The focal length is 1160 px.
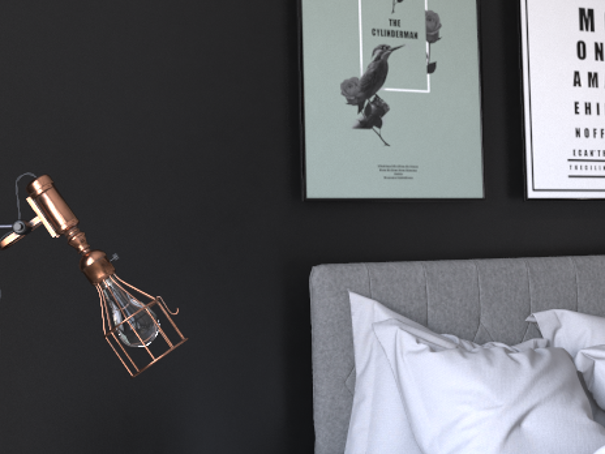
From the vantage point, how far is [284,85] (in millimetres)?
4090

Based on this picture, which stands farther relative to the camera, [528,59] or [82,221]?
[528,59]

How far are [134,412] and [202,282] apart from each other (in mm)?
479

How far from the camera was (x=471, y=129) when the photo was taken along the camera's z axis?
14.4ft

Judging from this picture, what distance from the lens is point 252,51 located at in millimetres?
4040

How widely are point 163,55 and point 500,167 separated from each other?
4.68 ft

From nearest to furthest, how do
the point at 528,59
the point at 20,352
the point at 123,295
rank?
1. the point at 123,295
2. the point at 20,352
3. the point at 528,59

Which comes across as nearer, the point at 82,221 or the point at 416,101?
the point at 82,221

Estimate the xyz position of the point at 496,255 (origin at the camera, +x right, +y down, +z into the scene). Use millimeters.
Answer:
(754, 109, 4479)

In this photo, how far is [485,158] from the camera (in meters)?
4.40

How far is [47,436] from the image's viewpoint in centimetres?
368

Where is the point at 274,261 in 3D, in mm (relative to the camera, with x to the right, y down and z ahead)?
(-97, 119, 4052)

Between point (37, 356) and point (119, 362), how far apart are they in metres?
0.27

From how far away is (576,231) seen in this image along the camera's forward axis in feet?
15.3

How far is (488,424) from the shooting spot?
3.54m

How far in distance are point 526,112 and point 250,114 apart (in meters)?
1.16

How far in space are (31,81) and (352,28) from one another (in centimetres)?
117

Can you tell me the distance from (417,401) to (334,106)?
1102 millimetres

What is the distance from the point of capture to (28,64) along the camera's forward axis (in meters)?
3.69

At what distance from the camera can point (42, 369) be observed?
3680mm

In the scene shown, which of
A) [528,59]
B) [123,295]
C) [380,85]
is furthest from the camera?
[528,59]

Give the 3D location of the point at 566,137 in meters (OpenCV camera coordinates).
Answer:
(1.06, -0.36, 4.59)

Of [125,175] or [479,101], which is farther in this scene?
[479,101]
